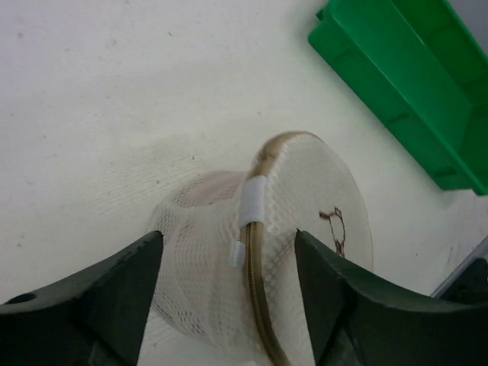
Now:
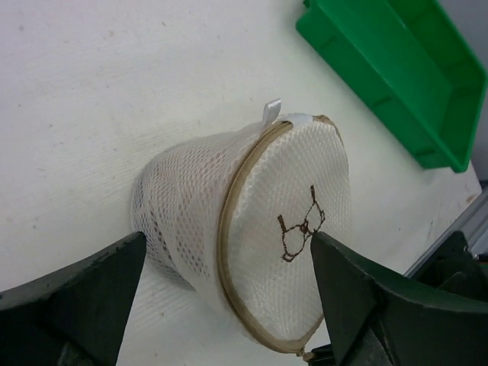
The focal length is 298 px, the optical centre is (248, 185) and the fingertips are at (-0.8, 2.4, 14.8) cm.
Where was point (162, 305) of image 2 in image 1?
[155, 334]
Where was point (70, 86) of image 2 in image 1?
[68, 95]
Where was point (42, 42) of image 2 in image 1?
[41, 49]
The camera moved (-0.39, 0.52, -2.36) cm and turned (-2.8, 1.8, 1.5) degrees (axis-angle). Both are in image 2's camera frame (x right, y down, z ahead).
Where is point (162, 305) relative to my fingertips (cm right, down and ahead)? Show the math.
Match in image 1: (155, 334)
Lens distortion: small, but the point shifts too little to triangulate reliably
Depth by eye ≈ 28.9 cm
Right of the camera ≈ -8.5 cm
Down from the camera ≈ 11.7 cm
From the fingertips = (right, down, depth) - fingertips = (-8.5, 11.7, 28.9) - (-0.8, 2.4, 14.8) = (-7.7, 9.3, 14.1) cm
Between the fingers? no
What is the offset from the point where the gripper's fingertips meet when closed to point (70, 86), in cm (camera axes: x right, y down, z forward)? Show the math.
Match in image 1: (68, 95)
Lens distortion: small
Without the rotation = (68, 95) rotated by (2.8, -1.8, -1.5) degrees = (49, 82)
Shift in x = 49 - 70 = -21 px
Pixels from centre = 49 - 248 = -199 px
Depth = (focal length * move right - pixels from centre * move ahead) / shift = (298 * (-0.39) - (-199) * (-2.36)) / (-21) = (-116.22 - 469.64) / (-21) = -585.86 / (-21) = 27.9 cm
Right of the camera ≈ -16.9 cm
Down from the camera ≈ -9.4 cm
From the fingertips = (right, down, depth) - fingertips = (-16.9, -9.4, 27.9) - (-0.8, 2.4, 14.8) = (-16.1, -11.8, 13.1) cm
Between the fingers? no
